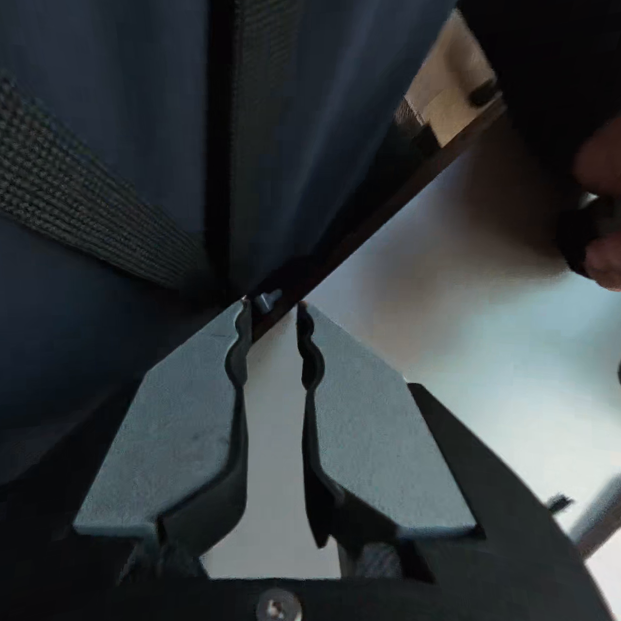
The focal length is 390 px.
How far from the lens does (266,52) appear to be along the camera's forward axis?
7.5cm

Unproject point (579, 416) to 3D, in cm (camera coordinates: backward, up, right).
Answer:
(-23.2, -6.2, 15.1)

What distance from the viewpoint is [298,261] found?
16.4cm

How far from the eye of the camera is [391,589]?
0.050m

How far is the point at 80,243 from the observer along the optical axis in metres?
0.066

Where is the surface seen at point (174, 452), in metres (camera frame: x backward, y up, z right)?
(-0.072, -0.028, -0.027)

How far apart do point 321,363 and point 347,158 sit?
0.225 feet

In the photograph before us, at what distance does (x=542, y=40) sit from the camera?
0.174 meters

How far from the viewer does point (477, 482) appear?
0.072 metres

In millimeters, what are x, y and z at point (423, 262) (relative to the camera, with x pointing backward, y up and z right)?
(-183, 20, 49)

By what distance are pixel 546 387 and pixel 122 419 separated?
8.62 inches

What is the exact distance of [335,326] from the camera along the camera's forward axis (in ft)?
0.390

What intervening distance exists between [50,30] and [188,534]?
0.244 ft

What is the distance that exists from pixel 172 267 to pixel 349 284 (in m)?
0.089

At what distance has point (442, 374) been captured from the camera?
0.192 m

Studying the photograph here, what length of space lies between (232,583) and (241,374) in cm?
5.9

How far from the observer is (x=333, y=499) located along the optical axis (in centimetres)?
6.7
